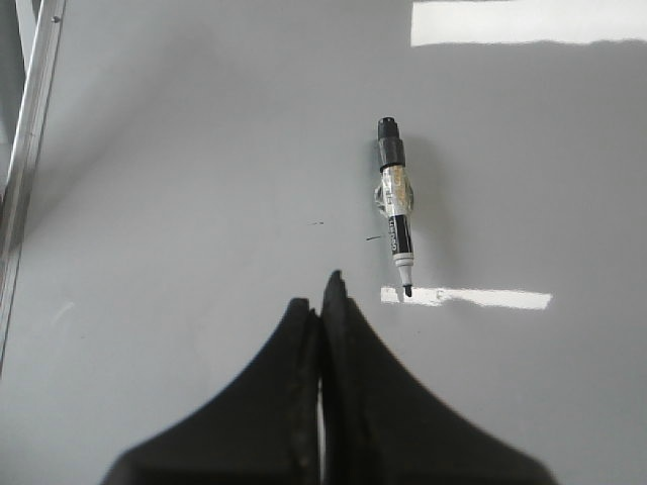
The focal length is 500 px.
Estimate how far from the lens the point at (x=261, y=83) is. Roughly is fine. Roughly 415 mm
Estimate how far from the lens the point at (x=74, y=26) is. Roughly is fine. Roughly 428 mm
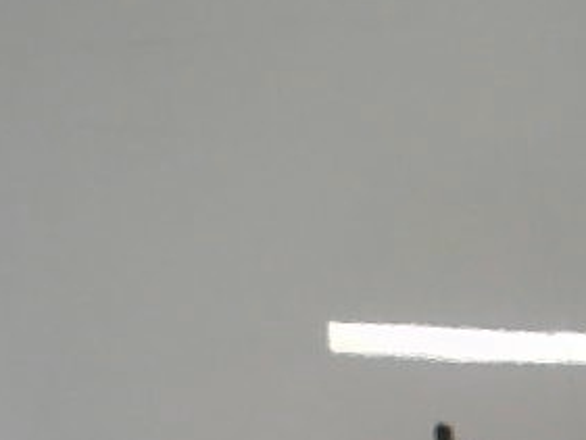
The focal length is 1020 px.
Estimate how far from the lens the point at (x=374, y=257) is. Roughly is fine. Roughly 372 mm
Estimate how far from the lens the point at (x=194, y=169) is. Roughly is fine. Roughly 389 mm
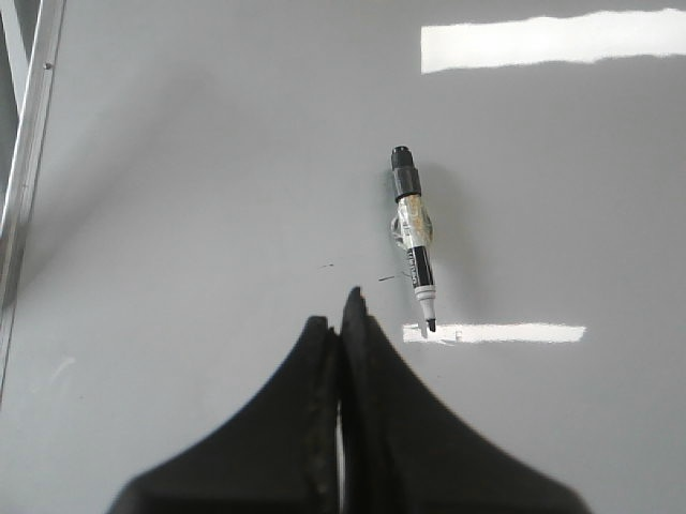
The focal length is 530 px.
Estimate how far from the lens the point at (x=133, y=40) is. Roughly is fine. Roughly 440 mm
Estimate how far from the lens the point at (x=381, y=352) is. Roughly is fine. Roughly 95 mm
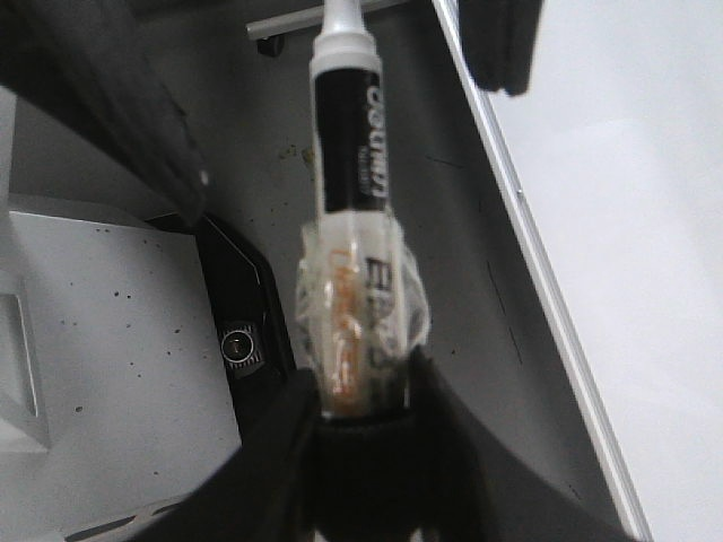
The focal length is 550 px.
Estimate how far from the lens the point at (x=505, y=342) is. Roughly is fine. Roughly 938 mm
Estimate how far from the lens the point at (x=357, y=52) is. Roughly is fine. Roughly 116 mm
